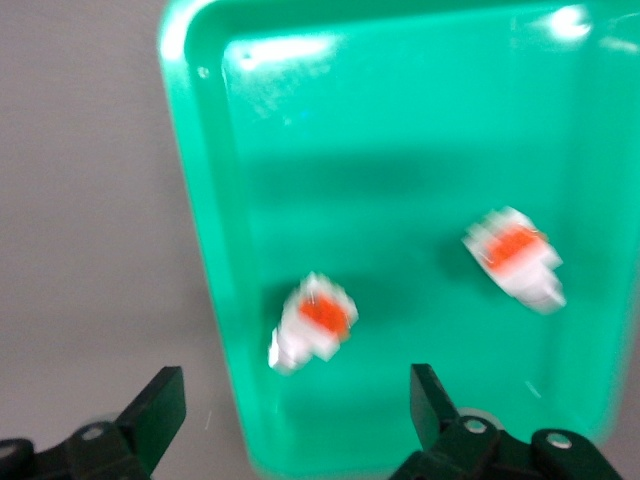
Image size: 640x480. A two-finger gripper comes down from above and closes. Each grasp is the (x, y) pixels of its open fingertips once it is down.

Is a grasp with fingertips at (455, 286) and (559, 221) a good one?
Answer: Yes

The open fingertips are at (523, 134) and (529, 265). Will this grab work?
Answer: No

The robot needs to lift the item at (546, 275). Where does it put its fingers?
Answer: [[471, 283], [550, 234]]

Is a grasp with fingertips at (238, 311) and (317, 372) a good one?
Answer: No

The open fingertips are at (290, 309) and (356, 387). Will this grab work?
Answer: No

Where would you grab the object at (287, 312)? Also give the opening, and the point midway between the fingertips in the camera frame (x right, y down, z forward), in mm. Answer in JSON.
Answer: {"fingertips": [[269, 288], [342, 343]], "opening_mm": 67, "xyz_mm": [-11, 50, 269]}

